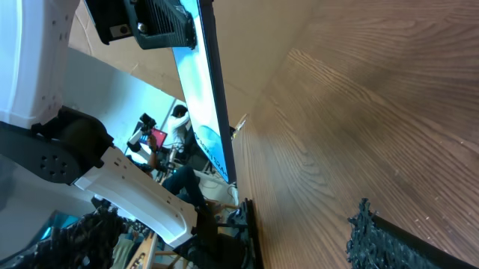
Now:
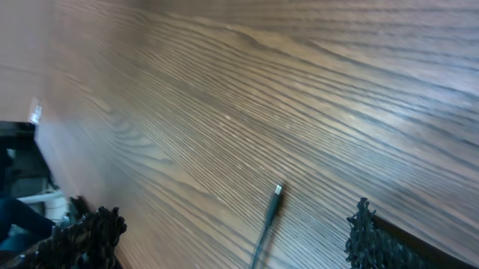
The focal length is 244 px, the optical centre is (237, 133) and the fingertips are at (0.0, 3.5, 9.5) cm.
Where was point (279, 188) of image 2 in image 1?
out of view
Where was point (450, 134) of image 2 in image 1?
out of view
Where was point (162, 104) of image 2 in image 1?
[359, 173]
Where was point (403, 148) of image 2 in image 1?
out of view
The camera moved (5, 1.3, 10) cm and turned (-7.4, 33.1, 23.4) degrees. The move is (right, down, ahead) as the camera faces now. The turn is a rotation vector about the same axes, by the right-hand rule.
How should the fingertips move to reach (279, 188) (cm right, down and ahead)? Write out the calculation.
Same point in image 1: out of view, so can't triangulate
Depth ≈ 19.7 cm
Right of the camera = (x - centre x) * depth / focal length = (279 - 237) * 19.7 / 244 = 3.4 cm
Down from the camera = (y - centre y) * depth / focal length = (188 - 133) * 19.7 / 244 = 4.4 cm
Offset = (right, down, depth) - fingertips = (3.4, 4.4, 19.7) - (0.0, 3.5, 9.5) = (3.4, 0.9, 10.2) cm
If I closed now, would that point be between the fingertips? no
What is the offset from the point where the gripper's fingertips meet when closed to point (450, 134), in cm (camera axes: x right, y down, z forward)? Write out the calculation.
Same point in image 1: out of view, so can't triangulate
Depth ≈ 13.2 cm
Right of the camera ≈ 11.7 cm
Down from the camera ≈ 0.0 cm
Offset = (right, down, depth) - fingertips = (11.7, 0.0, 13.2) - (0.0, 3.5, 9.5) = (11.7, -3.5, 3.7) cm
If I closed now, would that point be between the fingertips? no
